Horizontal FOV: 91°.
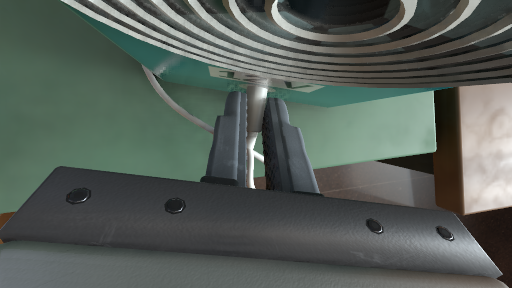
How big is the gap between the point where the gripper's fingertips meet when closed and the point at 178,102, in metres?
0.07

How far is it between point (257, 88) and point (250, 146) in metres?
0.03

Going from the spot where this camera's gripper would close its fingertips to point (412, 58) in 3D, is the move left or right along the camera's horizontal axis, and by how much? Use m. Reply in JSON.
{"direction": "right", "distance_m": 0.043}

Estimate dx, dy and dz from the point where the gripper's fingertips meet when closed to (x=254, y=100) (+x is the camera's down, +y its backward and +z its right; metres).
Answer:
(-0.004, 0.006, 0.000)

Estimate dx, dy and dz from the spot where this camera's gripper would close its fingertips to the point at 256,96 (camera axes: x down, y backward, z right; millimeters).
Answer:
(-7, 7, 1)

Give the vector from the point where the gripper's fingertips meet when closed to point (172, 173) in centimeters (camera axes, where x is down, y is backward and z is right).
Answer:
(4.2, -3.5, -6.0)

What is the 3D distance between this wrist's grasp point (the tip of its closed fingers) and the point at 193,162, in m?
0.07

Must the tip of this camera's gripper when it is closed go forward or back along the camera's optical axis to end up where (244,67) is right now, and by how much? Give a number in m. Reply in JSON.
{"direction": "back", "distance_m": 0.057}

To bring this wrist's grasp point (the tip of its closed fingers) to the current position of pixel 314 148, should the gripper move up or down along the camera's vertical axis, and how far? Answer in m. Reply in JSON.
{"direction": "down", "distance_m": 0.024}

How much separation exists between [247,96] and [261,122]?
1.7 centimetres

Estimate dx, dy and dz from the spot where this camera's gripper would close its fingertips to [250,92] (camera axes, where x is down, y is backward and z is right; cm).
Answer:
(-0.9, 0.6, -0.2)

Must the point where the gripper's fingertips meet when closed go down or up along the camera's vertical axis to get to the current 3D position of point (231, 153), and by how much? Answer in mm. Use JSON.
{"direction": "down", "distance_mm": 24}

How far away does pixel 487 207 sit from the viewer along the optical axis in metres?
0.23

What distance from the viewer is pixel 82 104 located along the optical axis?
0.575 ft

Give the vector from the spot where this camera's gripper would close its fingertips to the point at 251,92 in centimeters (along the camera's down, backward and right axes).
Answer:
(-0.9, 0.6, -0.1)

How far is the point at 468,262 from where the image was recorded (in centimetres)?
6.2

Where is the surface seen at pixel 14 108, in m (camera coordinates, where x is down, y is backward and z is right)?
(-0.024, -0.170, -0.162)

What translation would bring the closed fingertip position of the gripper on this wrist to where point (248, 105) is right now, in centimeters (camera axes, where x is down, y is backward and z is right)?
(-0.2, 0.5, -0.3)

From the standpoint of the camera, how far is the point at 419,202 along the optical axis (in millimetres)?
1118
